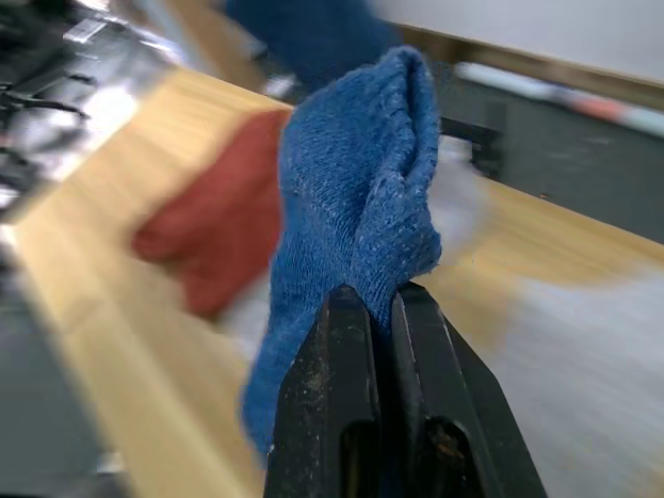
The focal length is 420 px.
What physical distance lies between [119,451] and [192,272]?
0.422ft

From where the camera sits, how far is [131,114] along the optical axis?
0.503 m

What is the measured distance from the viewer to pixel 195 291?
305 millimetres

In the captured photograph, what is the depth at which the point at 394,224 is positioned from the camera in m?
0.087

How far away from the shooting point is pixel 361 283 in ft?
0.290

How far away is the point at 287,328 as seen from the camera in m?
0.125

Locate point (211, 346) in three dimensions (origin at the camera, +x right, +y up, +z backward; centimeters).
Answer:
(-8.5, -6.8, -29.5)

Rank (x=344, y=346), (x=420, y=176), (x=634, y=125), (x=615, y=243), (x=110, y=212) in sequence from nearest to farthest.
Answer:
(x=344, y=346) → (x=420, y=176) → (x=615, y=243) → (x=110, y=212) → (x=634, y=125)

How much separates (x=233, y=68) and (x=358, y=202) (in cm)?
45.8

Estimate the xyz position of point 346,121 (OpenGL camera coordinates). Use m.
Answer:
(0.004, 0.036, -0.115)

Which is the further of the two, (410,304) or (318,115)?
(318,115)

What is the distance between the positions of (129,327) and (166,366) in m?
0.057

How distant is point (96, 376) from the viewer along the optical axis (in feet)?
1.029

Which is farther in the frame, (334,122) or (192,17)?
(192,17)

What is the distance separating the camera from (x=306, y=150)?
4.72 inches

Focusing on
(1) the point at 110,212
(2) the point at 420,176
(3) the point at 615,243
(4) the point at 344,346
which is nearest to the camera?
(4) the point at 344,346

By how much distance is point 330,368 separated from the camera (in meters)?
0.064

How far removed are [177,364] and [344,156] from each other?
9.63 inches

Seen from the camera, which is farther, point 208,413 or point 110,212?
point 110,212

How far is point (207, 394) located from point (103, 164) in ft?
1.056

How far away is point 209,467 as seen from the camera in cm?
25.3

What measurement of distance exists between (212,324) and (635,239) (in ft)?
0.890

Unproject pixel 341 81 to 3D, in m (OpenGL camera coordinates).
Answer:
(0.003, 0.049, -0.121)
